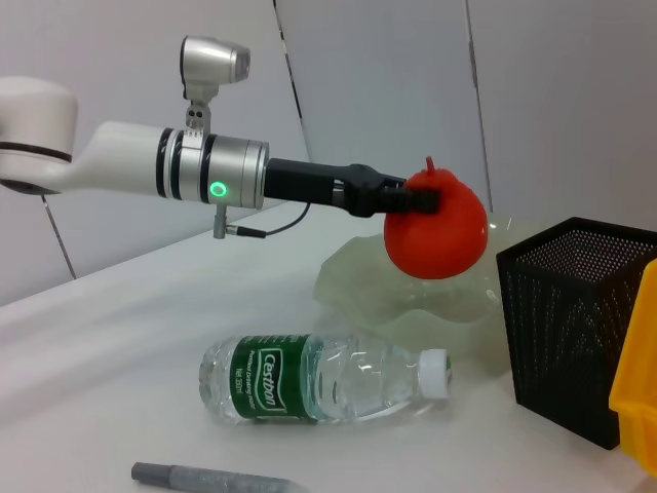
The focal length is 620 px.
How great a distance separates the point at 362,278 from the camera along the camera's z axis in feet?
1.941

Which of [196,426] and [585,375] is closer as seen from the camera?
[585,375]

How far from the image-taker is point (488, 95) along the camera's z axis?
65.5 centimetres

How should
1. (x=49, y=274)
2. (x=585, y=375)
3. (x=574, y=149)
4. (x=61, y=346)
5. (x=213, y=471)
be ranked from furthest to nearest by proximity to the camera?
(x=49, y=274), (x=61, y=346), (x=574, y=149), (x=213, y=471), (x=585, y=375)

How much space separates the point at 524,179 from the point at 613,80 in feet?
0.487

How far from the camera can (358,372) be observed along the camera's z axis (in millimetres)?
424

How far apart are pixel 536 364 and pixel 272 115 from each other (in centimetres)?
69.0

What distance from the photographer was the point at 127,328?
2.213 ft

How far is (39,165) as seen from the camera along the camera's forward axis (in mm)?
454

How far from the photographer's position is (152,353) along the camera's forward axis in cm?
60.6

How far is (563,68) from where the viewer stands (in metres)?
0.568

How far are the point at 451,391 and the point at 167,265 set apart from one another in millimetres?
512

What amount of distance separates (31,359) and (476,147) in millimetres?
527

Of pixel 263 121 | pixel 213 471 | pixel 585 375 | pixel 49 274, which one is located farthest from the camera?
pixel 263 121

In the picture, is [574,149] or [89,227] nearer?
[574,149]

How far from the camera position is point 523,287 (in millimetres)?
372

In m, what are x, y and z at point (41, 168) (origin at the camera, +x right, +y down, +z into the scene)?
(-0.213, -0.057, 0.455)

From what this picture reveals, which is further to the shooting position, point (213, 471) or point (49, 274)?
point (49, 274)

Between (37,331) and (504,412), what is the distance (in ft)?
1.789

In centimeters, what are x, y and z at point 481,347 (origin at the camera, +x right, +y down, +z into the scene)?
(11.6, 7.9, 49.3)

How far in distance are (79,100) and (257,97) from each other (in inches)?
10.02

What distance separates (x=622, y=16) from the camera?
0.505m

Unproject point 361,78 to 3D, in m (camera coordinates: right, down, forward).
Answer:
(0.035, -0.226, 0.828)
